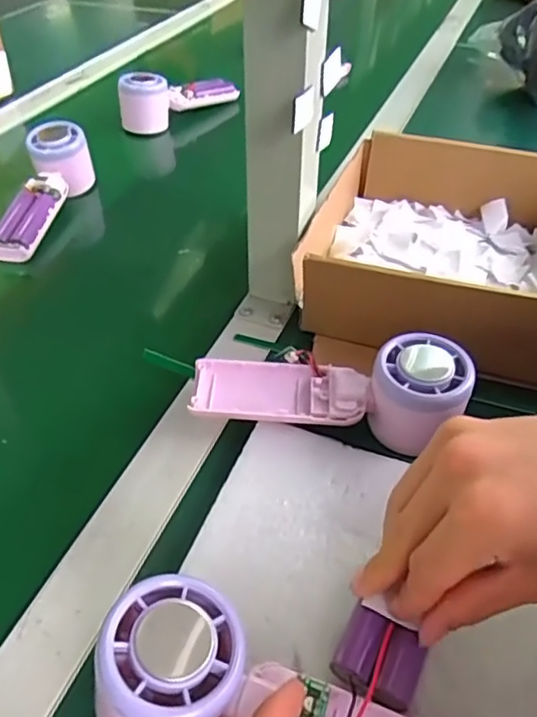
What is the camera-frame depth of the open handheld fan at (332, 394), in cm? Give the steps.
Edge pixels: (198, 359), (464, 412)
Physical size parallel to the image plane ≈ 16.6 cm
Size in pixels = √((464 - 198)² + (412 - 359)²) = 271 px
Focal length ≈ 600 px
Distance from the camera = focal length × physical size / size in pixels = 600 × 16.6 / 271 = 36.8 cm
